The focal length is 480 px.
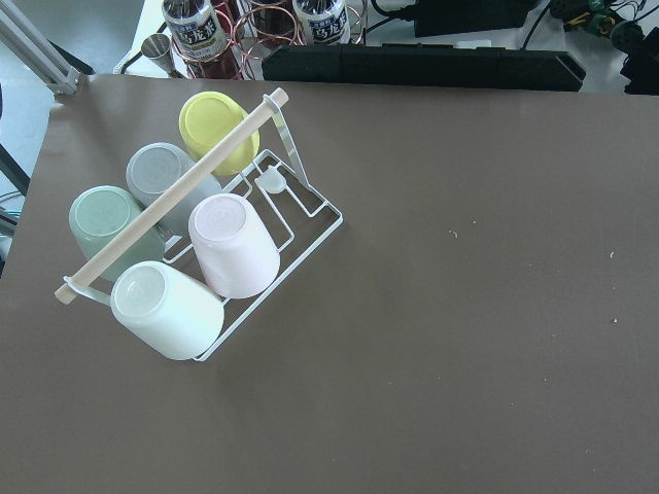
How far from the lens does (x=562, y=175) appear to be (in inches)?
21.44

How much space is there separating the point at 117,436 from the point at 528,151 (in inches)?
21.83

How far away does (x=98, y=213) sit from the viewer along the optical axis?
40.8cm

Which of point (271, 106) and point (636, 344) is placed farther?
point (636, 344)

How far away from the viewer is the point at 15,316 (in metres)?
0.559

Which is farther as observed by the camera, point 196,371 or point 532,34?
point 532,34

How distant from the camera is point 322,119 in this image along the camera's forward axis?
1.962 ft

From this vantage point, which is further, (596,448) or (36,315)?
(36,315)

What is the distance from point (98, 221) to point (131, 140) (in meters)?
0.249

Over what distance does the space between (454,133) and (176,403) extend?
441 millimetres

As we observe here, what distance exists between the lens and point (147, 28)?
0.783 metres

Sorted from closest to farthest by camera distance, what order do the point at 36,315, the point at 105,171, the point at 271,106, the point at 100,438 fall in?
the point at 271,106 < the point at 100,438 < the point at 36,315 < the point at 105,171

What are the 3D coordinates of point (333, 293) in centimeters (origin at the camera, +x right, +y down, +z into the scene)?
(0.3, 4.9, 53.0)

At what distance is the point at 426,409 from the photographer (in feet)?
1.588

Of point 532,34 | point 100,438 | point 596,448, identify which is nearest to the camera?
point 596,448

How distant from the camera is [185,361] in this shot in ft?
1.715

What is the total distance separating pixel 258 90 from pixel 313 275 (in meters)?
0.262

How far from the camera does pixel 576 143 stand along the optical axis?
0.555 meters

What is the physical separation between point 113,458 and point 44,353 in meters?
0.146

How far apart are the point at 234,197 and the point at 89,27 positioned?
1.832 meters

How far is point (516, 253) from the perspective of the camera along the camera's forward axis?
0.523 metres

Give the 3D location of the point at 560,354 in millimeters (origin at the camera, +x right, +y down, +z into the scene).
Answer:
(235, 107, 487)

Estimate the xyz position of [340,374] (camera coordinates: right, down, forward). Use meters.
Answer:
(0.011, 0.131, 0.503)
